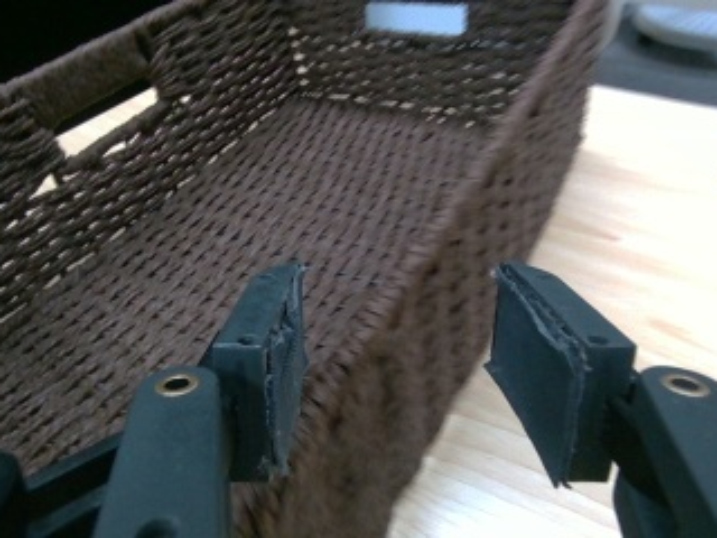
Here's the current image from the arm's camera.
**Question:** Tell me the distance from the viewpoint to pixel (140, 171).
**Answer:** ~33.0 cm.

**Question:** Given pixel (442, 81) and pixel (455, 267), return the one farther from the camera.
**Answer:** Pixel (442, 81).

**Question:** Is pixel (131, 135) more in the foreground than pixel (653, 411)?
**Answer:** No.

